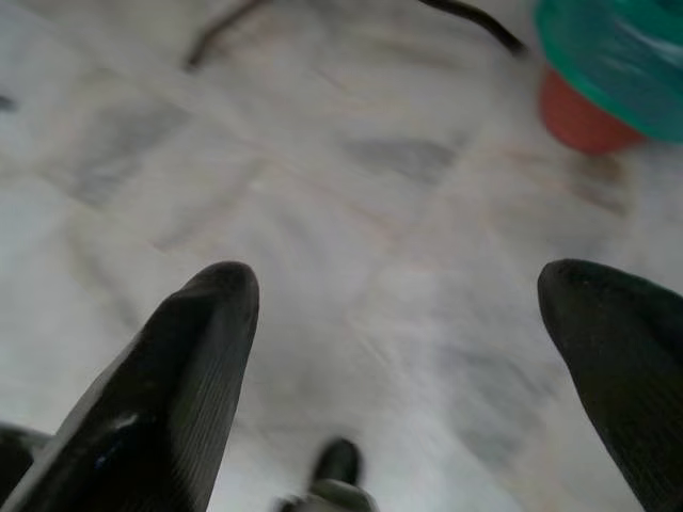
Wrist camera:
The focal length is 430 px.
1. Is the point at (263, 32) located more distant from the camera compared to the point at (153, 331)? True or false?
True
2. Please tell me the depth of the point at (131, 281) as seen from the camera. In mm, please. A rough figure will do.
766
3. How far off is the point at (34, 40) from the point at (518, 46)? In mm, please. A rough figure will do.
979
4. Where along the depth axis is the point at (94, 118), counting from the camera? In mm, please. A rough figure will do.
838
